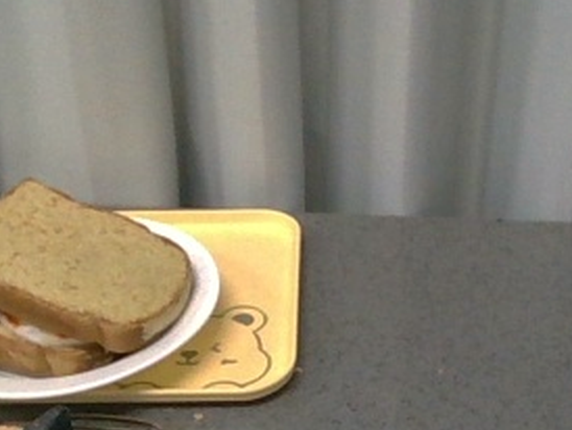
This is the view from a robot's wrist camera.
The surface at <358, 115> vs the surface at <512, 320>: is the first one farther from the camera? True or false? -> true
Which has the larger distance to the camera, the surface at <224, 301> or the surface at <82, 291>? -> the surface at <224, 301>
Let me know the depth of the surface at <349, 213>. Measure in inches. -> ~28.9 inches
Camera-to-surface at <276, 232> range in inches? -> ~27.4 inches
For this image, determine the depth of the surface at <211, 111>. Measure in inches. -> ~27.7 inches
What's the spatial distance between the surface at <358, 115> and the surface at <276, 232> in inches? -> ~4.7 inches
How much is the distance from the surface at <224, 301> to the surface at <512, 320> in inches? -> ~8.1 inches
